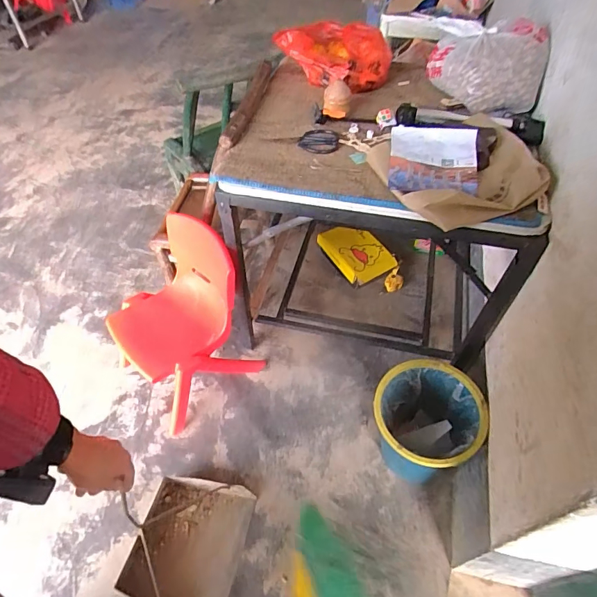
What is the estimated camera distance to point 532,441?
2.311 ft

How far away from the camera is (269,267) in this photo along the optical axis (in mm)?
1591

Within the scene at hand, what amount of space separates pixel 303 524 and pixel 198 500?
279mm

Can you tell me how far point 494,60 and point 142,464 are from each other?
138.2 centimetres

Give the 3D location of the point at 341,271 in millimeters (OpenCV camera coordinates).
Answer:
(162, -100, 1563)

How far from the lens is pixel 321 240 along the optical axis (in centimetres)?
163.6

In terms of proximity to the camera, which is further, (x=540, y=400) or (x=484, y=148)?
(x=484, y=148)

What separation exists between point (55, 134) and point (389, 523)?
8.645 ft

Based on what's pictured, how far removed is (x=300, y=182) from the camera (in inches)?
34.15

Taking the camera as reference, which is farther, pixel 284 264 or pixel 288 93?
pixel 284 264

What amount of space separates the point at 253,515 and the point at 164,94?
2.449 m

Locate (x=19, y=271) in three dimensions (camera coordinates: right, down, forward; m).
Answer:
(-1.164, -0.115, 1.745)

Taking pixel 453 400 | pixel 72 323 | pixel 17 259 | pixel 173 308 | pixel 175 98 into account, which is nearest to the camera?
pixel 453 400

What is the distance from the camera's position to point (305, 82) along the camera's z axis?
1.137m

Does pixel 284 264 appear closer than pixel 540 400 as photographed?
No

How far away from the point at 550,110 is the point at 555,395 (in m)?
0.665

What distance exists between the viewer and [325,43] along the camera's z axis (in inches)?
48.71

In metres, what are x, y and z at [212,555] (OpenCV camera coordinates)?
(-0.206, 0.619, 1.006)

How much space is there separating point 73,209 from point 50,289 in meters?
0.515

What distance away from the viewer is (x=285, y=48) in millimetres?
1127

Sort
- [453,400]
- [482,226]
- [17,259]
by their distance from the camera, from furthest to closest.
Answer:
[17,259] → [453,400] → [482,226]

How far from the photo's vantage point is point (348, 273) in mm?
1556

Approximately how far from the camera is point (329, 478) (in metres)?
1.145
